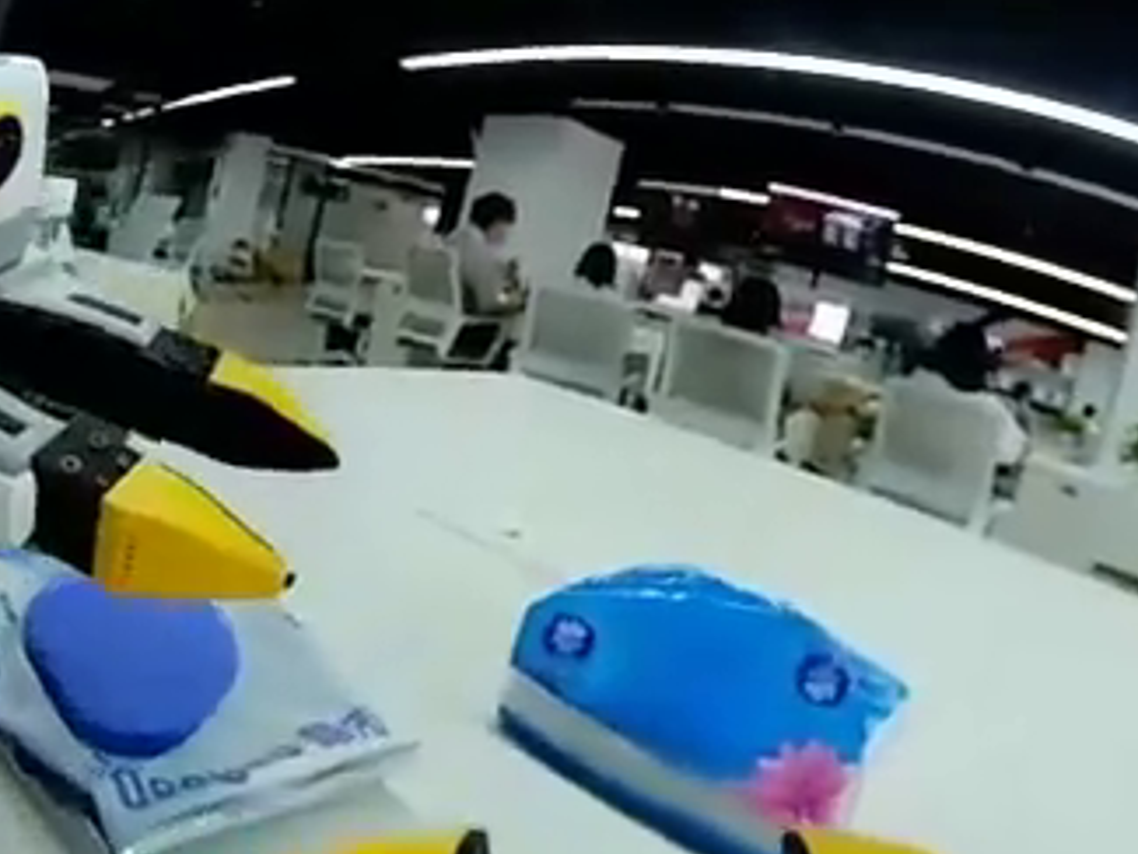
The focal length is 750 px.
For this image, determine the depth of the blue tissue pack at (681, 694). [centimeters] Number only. 24.4
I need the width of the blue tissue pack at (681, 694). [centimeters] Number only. 8.7
